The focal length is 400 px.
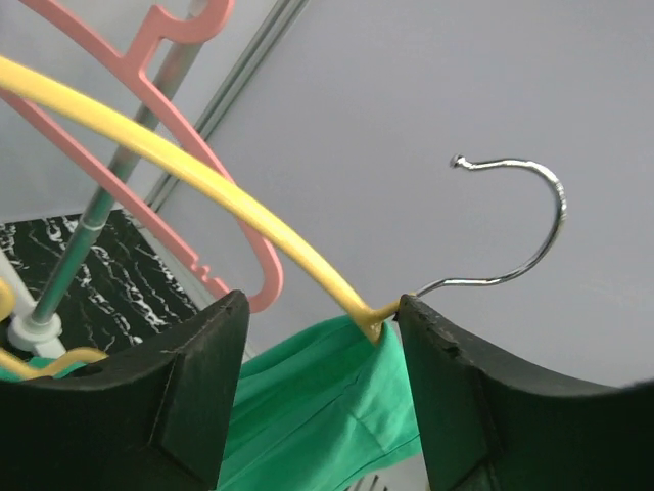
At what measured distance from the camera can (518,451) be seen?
0.061 meters

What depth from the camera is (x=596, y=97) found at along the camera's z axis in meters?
0.549

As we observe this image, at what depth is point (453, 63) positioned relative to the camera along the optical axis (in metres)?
0.612

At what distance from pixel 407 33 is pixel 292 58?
20.9cm

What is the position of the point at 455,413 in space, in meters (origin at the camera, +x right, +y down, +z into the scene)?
(0.028, 0.036, 0.086)

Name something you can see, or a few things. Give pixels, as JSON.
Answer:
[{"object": "thin chrome wire hook", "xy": [559, 210]}]

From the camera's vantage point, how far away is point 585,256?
59.4 centimetres

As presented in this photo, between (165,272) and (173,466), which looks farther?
(165,272)

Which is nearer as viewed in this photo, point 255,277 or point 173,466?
point 173,466

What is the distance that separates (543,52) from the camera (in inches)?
22.15

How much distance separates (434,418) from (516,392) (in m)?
0.046

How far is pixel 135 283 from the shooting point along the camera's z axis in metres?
0.747

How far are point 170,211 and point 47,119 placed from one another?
577 millimetres

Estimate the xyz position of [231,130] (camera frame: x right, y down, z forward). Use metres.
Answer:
(-0.195, -0.239, 0.798)

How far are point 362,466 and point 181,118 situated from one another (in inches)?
11.13

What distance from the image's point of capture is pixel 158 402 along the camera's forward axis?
0.069 metres

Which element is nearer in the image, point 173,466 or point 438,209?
point 173,466

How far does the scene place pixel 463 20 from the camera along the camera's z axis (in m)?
0.594
